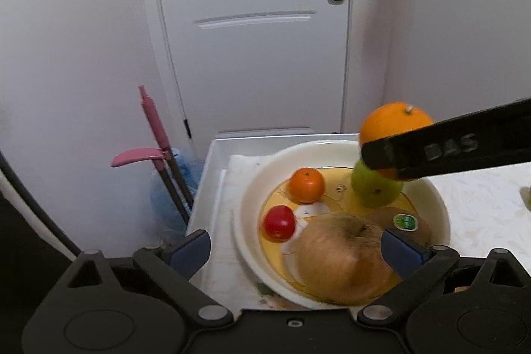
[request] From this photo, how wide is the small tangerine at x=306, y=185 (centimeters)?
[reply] I'd estimate 3.8 centimeters.
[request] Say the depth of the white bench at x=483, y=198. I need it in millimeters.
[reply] Its depth is about 291 millimeters.
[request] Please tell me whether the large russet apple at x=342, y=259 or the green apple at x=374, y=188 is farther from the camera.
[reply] It would be the green apple.
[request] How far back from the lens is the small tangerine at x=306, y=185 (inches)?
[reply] I'd say 10.7 inches.
